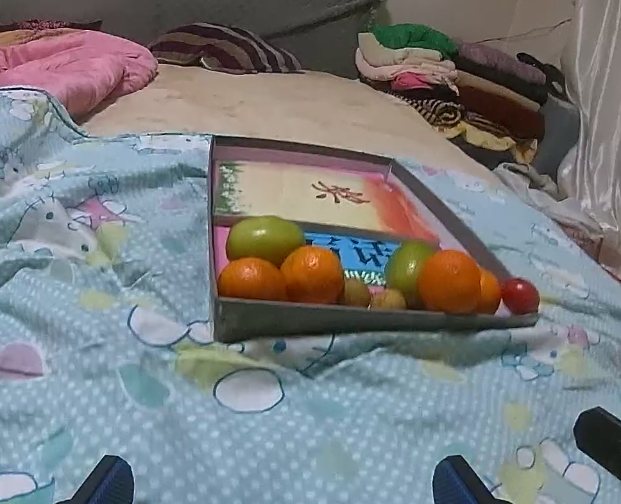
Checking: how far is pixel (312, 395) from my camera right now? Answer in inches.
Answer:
7.4 inches or so.
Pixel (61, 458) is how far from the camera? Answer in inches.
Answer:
4.7 inches or so.
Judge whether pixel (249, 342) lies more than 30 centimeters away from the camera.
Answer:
nope
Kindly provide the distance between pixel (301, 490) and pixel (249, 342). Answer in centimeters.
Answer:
Roughly 8.2 centimeters.
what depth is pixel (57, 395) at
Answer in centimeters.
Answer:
Maybe 14.4 centimeters.
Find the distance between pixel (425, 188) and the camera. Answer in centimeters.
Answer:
That's 42.4 centimeters.
